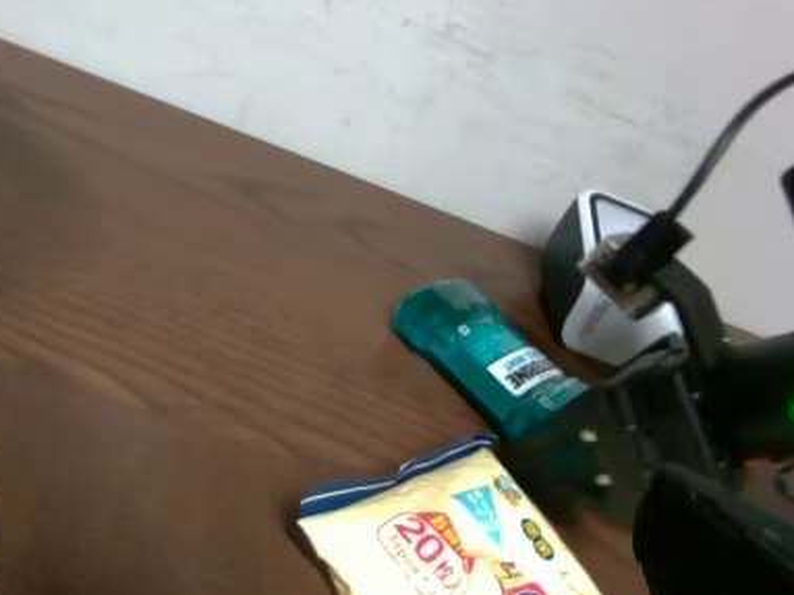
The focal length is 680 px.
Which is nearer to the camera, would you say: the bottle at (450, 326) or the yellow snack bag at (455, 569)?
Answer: the yellow snack bag
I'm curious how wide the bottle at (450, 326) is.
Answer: 4.8 centimeters
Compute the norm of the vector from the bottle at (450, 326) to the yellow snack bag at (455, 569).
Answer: 18.5 centimeters
